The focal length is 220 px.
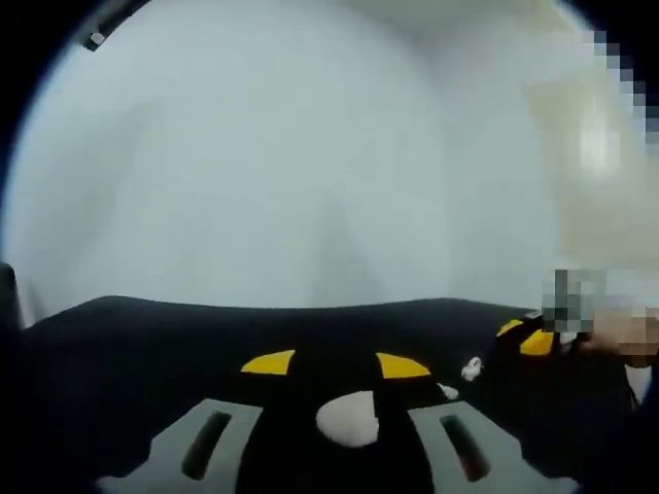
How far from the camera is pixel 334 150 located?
602mm

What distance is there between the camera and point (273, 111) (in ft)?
1.706

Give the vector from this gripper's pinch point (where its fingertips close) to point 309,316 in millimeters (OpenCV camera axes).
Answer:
(-57, 92, 346)

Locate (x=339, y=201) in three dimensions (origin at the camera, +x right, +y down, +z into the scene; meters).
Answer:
(0.009, -0.147, 0.613)

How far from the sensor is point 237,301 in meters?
0.499

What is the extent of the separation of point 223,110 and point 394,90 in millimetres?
669

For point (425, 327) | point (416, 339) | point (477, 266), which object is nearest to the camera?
point (416, 339)

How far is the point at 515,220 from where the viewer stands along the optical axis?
1.908ft

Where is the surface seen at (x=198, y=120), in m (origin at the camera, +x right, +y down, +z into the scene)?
(-0.376, -0.359, 0.425)

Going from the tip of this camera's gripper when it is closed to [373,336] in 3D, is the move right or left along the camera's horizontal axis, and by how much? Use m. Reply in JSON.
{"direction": "right", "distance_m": 0.067}

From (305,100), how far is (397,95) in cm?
41.9

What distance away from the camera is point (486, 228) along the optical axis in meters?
0.695

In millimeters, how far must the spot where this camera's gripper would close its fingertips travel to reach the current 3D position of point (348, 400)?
57

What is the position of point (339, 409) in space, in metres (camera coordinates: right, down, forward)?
(0.002, 0.105, 0.119)

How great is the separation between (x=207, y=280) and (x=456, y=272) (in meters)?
0.891

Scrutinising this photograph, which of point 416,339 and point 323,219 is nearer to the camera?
point 416,339

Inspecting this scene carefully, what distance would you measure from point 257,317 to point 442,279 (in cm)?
70.7

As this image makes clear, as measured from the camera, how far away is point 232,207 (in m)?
0.491

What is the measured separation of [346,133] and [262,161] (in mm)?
284

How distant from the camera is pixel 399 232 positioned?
27.71 inches

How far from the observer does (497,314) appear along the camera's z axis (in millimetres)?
476

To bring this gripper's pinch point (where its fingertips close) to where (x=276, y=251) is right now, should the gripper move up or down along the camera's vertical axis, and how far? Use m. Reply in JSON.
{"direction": "up", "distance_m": 0.053}

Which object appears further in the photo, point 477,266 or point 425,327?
point 477,266

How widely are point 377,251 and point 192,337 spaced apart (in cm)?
55.4

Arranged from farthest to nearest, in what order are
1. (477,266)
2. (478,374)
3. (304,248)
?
(477,266), (304,248), (478,374)

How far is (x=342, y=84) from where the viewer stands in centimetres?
60.5

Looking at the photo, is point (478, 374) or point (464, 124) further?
point (464, 124)
